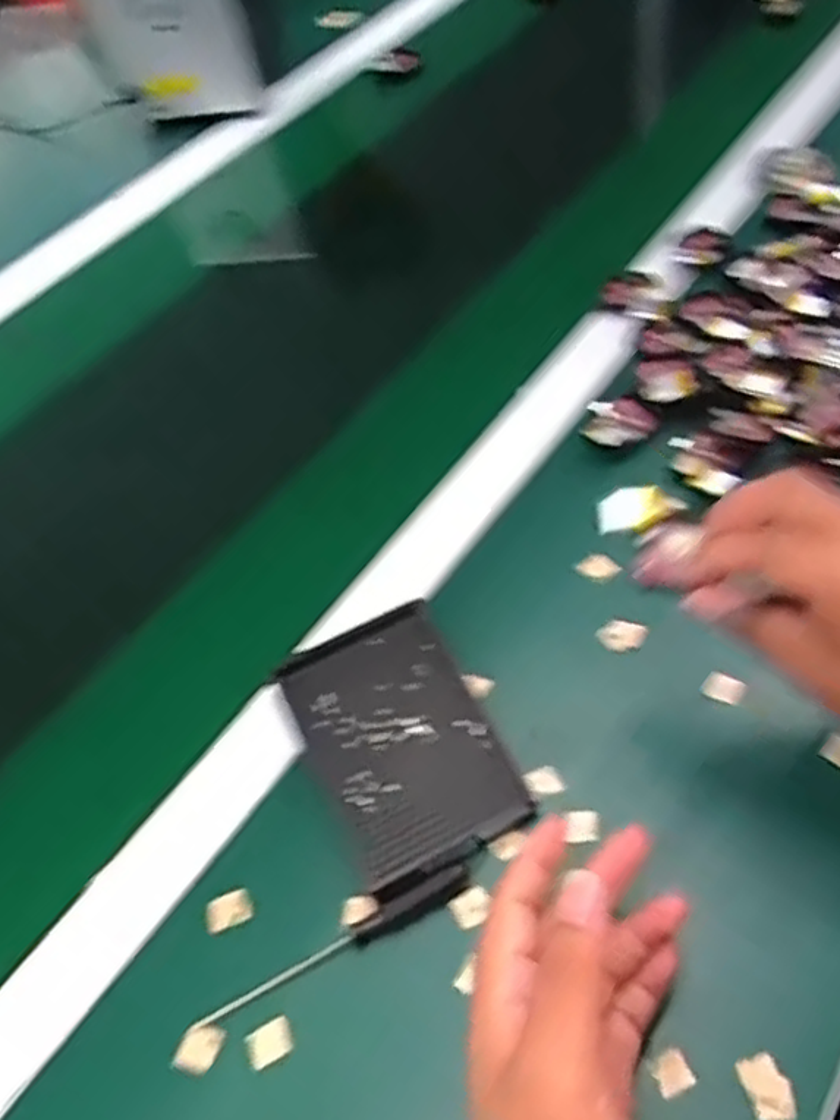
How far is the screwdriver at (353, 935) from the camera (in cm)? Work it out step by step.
Opposite edges: (187, 1032), (469, 871)
Actual size across the view: about 14.8 cm
Size in the image = sqrt((469 - 187)^2 + (1032 - 871)^2) = 325 px
Focal length: about 930 px
Distance = focal length * actual size / size in the image = 930 * 14.8 / 325 = 42.4 cm
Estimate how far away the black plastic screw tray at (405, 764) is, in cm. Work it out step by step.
Opposite edges: (349, 630), (457, 859)
Actual size across the view: about 13.0 cm
Size in the image = sqrt((457 - 349)^2 + (859 - 630)^2) = 253 px
Distance = focal length * actual size / size in the image = 930 * 13.0 / 253 = 47.8 cm
